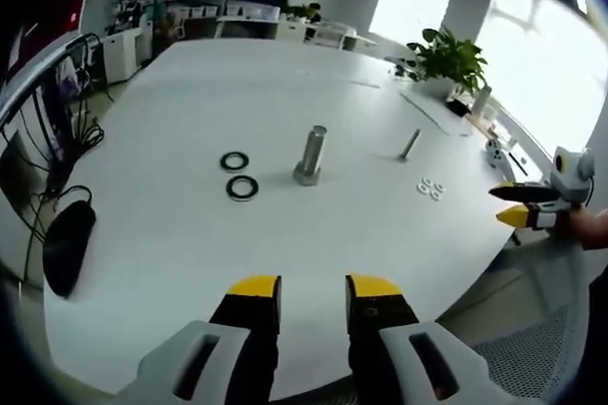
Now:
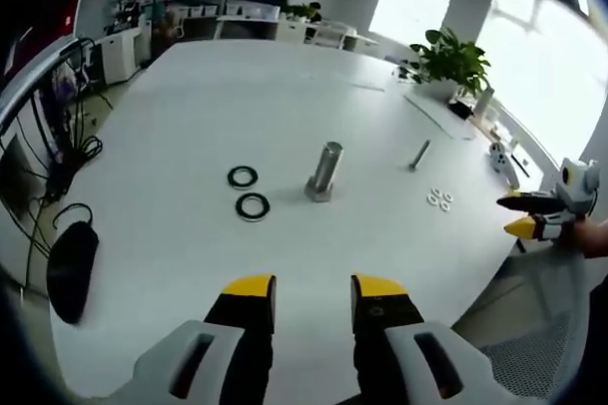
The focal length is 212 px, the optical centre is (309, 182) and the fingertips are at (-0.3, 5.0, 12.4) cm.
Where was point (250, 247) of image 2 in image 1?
[238, 226]
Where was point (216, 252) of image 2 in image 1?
[205, 230]
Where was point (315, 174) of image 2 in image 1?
[303, 158]
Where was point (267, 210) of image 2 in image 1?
[256, 191]
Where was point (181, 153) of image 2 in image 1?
[177, 140]
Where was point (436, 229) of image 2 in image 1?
[426, 218]
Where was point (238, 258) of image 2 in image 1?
[226, 236]
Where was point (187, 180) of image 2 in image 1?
[182, 164]
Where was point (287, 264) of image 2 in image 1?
[273, 243]
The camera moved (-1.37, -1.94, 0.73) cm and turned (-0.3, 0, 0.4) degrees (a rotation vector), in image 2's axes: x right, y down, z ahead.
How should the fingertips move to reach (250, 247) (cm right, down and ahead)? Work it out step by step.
In image 1: (238, 226)
Lens distortion: too large to triangulate
Estimated depth ≈ 18.3 cm
Right of the camera ≈ -5.5 cm
Down from the camera ≈ 6.0 cm
Offset = (right, down, depth) - fingertips = (-5.5, 6.0, 18.3) - (-0.3, 5.0, 12.4) = (-5.2, 1.0, 5.9) cm
Between the fingers? no
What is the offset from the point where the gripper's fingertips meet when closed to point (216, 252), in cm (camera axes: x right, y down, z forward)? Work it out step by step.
In image 1: (205, 230)
Lens distortion: too large to triangulate
Estimated depth ≈ 17.1 cm
Right of the camera ≈ -8.5 cm
Down from the camera ≈ 6.3 cm
Offset = (right, down, depth) - fingertips = (-8.5, 6.3, 17.1) - (-0.3, 5.0, 12.4) = (-8.2, 1.3, 4.7) cm
Between the fingers? no
